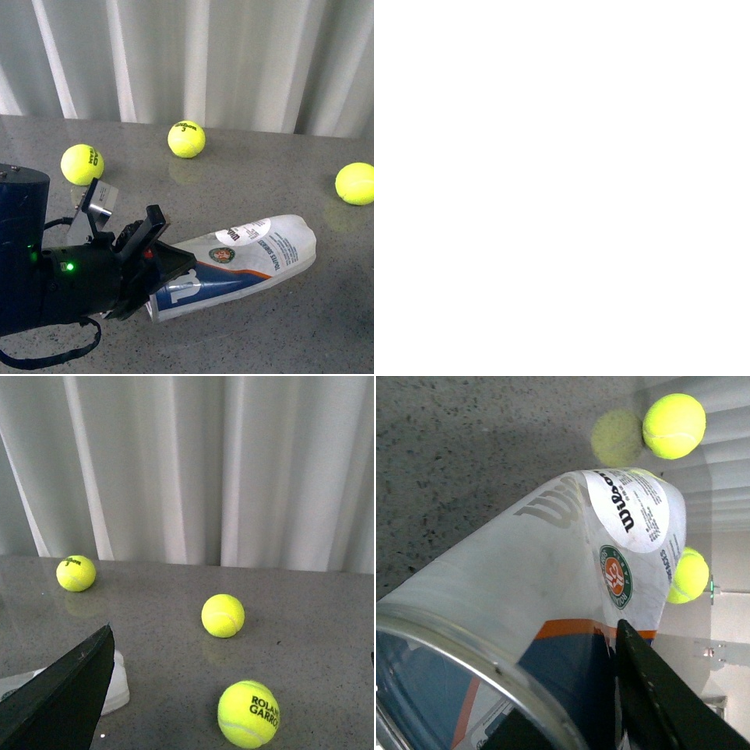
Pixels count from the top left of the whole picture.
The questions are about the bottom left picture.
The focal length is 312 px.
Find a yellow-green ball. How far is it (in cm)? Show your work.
Location: (248, 713)
Edge pixels: (217, 714), (280, 714)
Apparent size = 280 - 217 = 63 px
Real size: about 6.6 cm
Depth = focal length * real size / apparent size = 312 * 6.6 / 63 = 32.7 cm
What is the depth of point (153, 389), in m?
0.52
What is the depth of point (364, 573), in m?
0.68
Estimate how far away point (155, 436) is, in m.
0.57
